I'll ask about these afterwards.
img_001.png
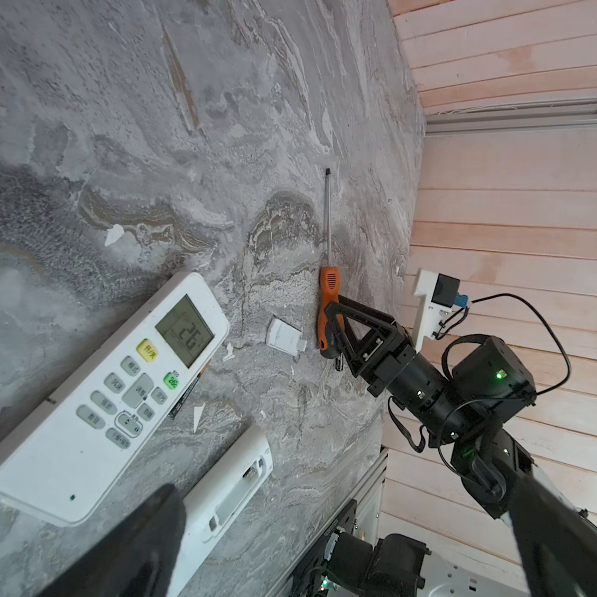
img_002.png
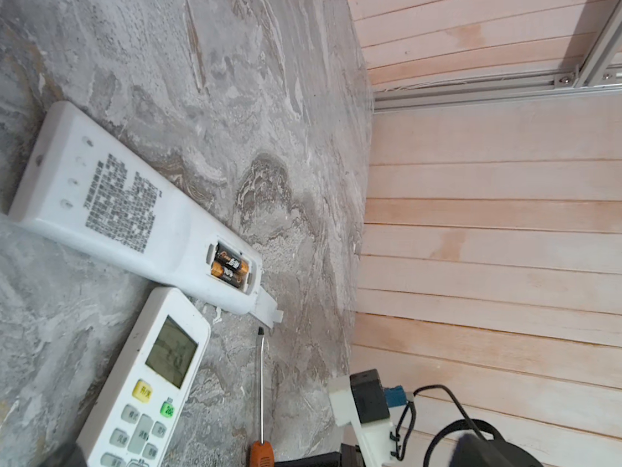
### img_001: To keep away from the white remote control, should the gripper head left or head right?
right

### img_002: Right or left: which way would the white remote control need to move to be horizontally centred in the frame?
right

